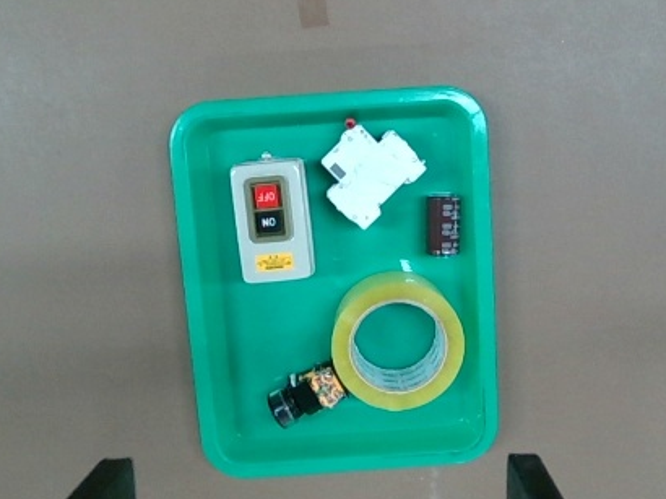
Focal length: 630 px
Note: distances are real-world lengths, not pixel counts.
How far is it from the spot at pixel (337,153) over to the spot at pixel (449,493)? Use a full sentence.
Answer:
Going straight from the spot at pixel (337,153) to the spot at pixel (449,493) covers 34.0 centimeters.
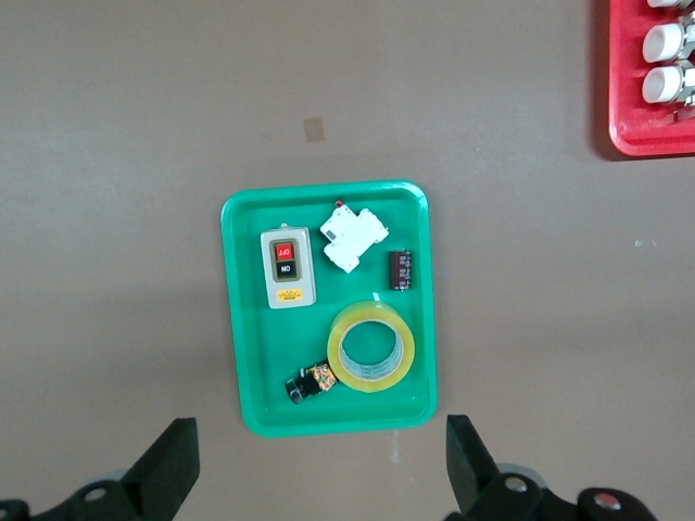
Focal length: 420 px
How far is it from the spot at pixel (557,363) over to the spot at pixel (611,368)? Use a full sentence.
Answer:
Going straight from the spot at pixel (557,363) to the spot at pixel (611,368) covers 8.0 centimeters.
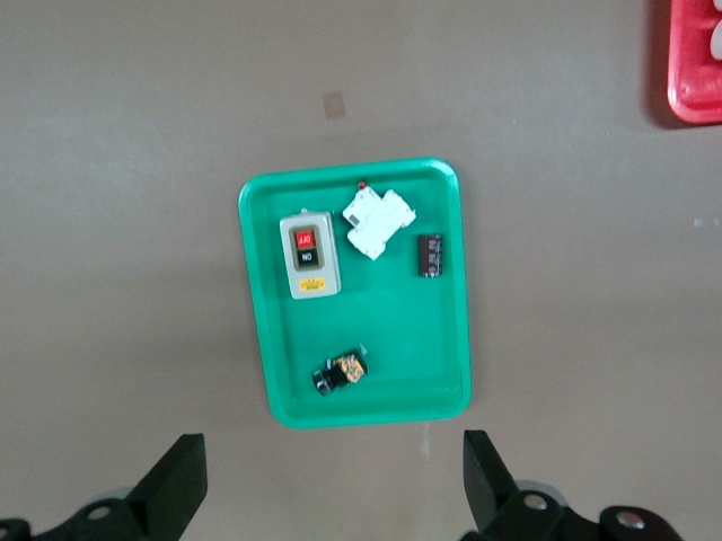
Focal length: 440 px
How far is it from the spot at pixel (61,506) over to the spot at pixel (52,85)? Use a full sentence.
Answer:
Going straight from the spot at pixel (61,506) to the spot at pixel (52,85) covers 60.2 centimeters.
